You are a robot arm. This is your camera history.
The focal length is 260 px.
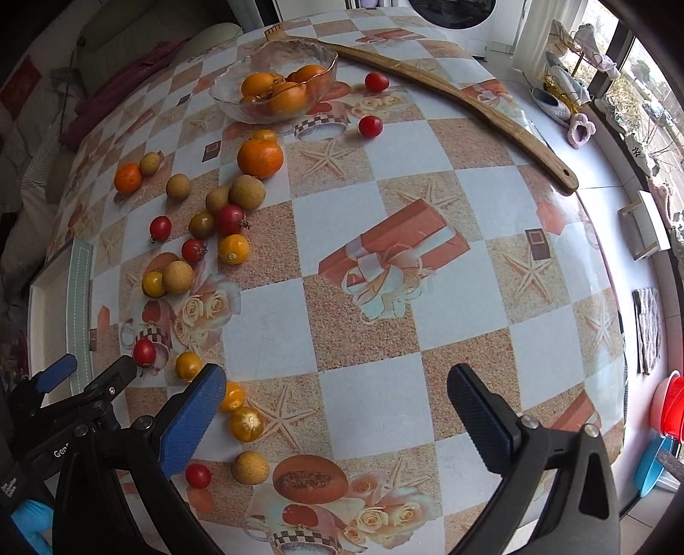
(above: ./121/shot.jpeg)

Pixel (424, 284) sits seventeen centimetres from the camera.
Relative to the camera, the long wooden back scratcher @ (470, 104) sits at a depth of eighteen centimetres.
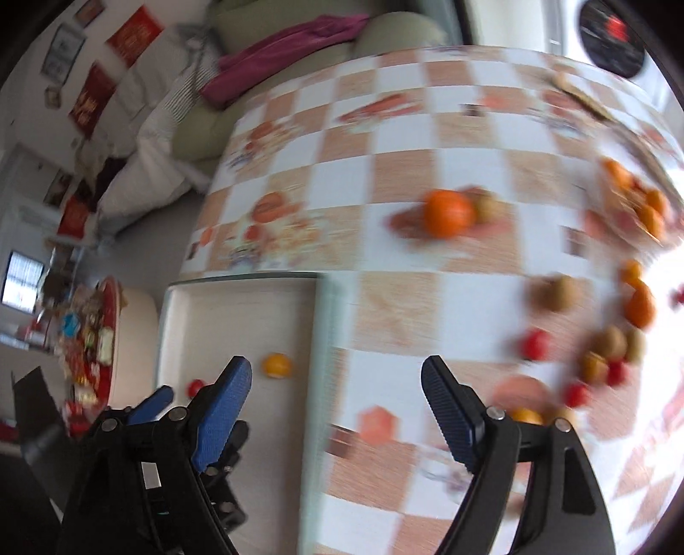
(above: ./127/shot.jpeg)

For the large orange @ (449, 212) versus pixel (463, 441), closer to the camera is pixel (463, 441).
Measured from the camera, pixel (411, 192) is twenty-one centimetres away.
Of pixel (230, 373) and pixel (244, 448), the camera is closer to pixel (230, 373).
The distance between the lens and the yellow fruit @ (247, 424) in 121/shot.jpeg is fourteen centimetres.
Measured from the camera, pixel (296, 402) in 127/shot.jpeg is twenty centimetres away.
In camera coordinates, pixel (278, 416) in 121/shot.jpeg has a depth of sixteen centimetres.
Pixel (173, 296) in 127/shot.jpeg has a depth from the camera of twenty-seven centimetres.
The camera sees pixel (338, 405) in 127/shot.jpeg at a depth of nineteen centimetres.
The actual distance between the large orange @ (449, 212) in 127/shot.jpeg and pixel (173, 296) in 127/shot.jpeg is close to thirty centimetres.
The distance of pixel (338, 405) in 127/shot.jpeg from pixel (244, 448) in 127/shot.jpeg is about eleven centimetres.
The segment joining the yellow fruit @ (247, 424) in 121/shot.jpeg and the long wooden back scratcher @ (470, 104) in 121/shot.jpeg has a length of thirty-three centimetres.
